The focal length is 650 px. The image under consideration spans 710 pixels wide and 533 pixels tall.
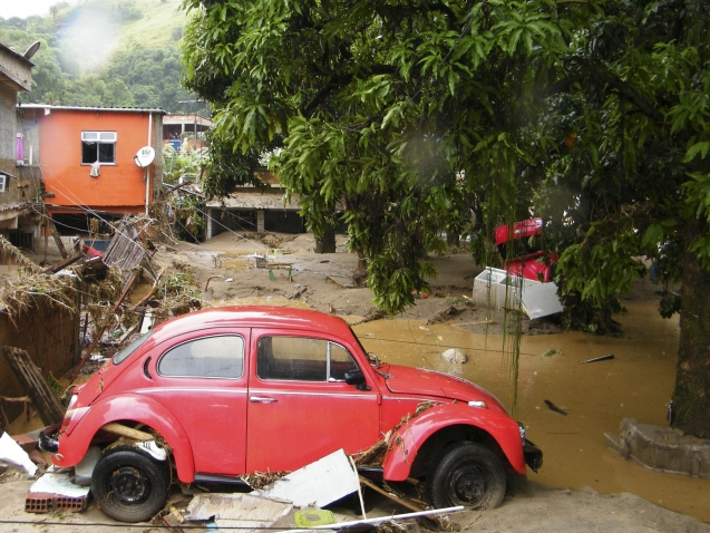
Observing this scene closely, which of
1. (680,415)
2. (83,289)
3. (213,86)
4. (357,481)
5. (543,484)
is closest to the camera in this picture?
(357,481)

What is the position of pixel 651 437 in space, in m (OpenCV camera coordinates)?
(3.14, 1.82, 7.08)

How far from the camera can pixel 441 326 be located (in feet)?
48.6

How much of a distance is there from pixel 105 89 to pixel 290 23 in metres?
38.7

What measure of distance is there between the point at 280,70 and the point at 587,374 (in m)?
7.70

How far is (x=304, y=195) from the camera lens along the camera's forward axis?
25.4 ft

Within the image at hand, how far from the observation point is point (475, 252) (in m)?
11.1

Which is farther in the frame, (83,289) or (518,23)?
(83,289)

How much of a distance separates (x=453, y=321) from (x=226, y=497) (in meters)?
10.7

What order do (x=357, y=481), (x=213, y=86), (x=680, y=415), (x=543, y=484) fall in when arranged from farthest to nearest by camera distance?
(x=213, y=86), (x=680, y=415), (x=543, y=484), (x=357, y=481)

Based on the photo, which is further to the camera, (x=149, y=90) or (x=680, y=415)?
(x=149, y=90)

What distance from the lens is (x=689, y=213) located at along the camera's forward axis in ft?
18.9

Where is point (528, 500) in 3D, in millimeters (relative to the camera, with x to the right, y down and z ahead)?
(1415, 1906, 5398)

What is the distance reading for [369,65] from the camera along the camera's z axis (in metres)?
7.62

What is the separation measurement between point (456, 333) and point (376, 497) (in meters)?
9.08

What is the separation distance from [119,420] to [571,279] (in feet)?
15.7

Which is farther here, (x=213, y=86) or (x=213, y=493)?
(x=213, y=86)

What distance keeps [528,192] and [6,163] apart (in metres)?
15.2

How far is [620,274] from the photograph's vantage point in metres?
6.79

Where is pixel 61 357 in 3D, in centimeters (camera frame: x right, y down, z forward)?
(-443, 137, 970)

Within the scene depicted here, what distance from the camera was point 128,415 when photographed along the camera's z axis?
16.4 feet

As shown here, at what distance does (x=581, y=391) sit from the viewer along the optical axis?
34.5 feet

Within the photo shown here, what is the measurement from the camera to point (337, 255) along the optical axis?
2378 centimetres
